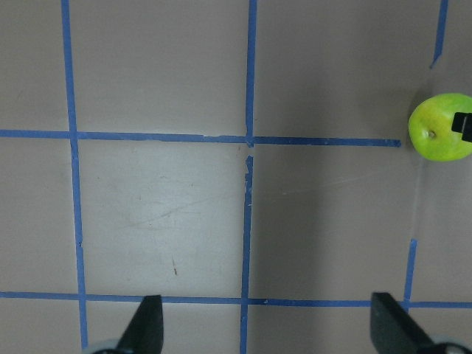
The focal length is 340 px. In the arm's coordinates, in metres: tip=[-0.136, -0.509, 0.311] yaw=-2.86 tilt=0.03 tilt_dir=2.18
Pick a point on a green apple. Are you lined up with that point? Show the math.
Green apple: at (430, 123)
Where the gripper would land: (246, 188)
Offset right in the image: about 0.220 m
Offset up in the image: about 0.083 m
Image right, in the arm's axes = (cos(yaw), sin(yaw)) = (cos(-2.86), sin(-2.86)) = (-0.961, -0.278)
Image up, in the arm's axes = (-sin(yaw), cos(yaw)) = (0.278, -0.961)
Move = offset right * image right + offset up * image up = 0.220 * (-0.961, -0.278) + 0.083 * (0.278, -0.961) = (-0.188, -0.141) m
Goal = tip + move = (-0.136, -0.509) + (-0.188, -0.141) = (-0.324, -0.650) m
Length of the move = sqrt((-0.188)^2 + (-0.141)^2) = 0.235 m
Lined up (within 0.02 m)? 0.235 >= 0.02, so no
